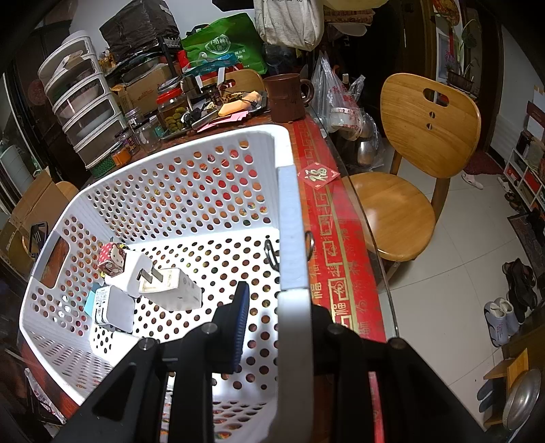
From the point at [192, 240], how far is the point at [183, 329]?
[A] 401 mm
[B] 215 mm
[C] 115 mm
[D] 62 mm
C

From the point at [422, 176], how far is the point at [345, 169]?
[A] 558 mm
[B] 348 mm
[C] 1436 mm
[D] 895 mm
C

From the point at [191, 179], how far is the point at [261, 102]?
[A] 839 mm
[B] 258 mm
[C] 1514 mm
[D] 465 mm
D

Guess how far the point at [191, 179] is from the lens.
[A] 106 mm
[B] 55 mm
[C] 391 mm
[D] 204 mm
D

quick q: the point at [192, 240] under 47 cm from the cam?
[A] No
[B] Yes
B

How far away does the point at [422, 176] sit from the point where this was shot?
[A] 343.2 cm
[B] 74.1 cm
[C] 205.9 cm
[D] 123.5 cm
D

